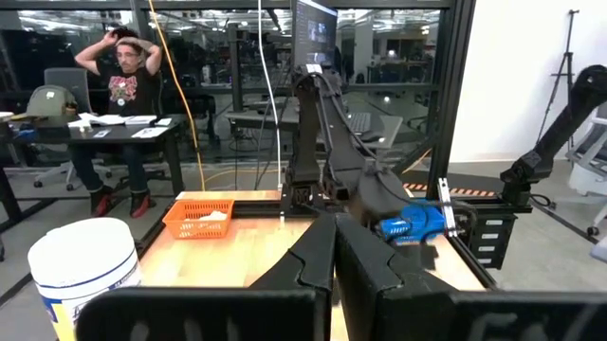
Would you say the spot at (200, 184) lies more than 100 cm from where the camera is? Yes.
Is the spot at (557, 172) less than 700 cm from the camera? Yes.
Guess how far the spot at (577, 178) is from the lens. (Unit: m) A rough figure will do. 2.53 m.
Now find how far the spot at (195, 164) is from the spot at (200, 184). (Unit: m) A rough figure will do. 0.48 m.
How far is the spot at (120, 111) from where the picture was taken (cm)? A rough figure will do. 229 cm.
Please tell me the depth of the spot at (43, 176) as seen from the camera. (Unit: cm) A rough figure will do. 289 cm.
